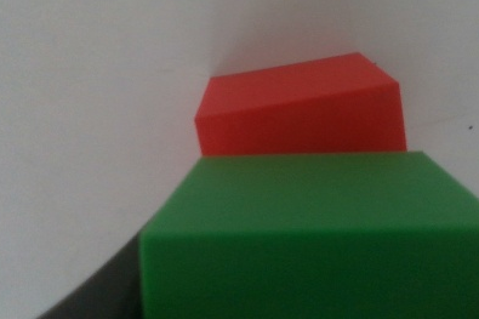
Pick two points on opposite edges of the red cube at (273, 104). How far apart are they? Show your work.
Actual span ≈ 4.9 cm
Edges: (200, 106), (400, 101)
Apparent span = √((400 - 200)² + (106 - 101)²) = 200 px
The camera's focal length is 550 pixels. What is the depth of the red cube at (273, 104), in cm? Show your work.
Depth = focal length · actual span / apparent span = 550 · 4.9 / 200 = 13.5 cm
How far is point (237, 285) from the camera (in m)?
0.079
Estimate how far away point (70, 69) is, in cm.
16.4
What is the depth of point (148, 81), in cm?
16.6
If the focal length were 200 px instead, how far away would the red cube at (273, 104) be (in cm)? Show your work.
Depth = focal length · actual span / apparent span = 200 · 4.9 / 200 = 4.9 cm
